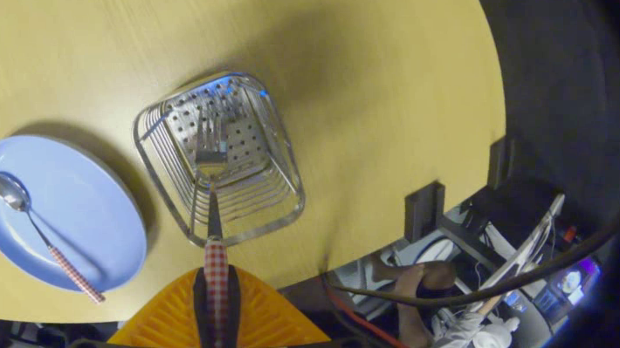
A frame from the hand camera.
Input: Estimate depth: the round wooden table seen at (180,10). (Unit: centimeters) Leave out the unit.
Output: 18.8
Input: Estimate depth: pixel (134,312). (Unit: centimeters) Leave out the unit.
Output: 29.0
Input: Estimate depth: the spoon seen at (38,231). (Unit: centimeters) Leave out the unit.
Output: 19.9
